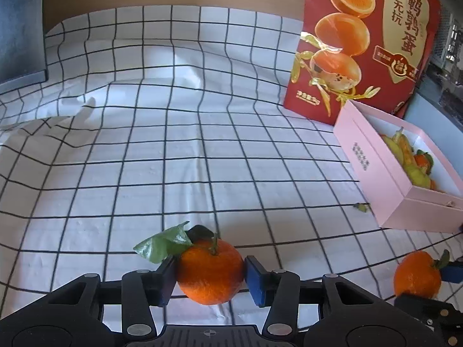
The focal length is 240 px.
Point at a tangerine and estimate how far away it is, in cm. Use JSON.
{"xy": [209, 273], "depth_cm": 12.3}
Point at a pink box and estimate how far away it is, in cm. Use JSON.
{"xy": [402, 204], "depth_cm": 18.9}
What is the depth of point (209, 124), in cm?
32.1
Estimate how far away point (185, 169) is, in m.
0.254
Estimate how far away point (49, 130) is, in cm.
26.1
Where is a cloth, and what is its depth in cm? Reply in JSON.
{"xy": [157, 123], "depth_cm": 31.7}
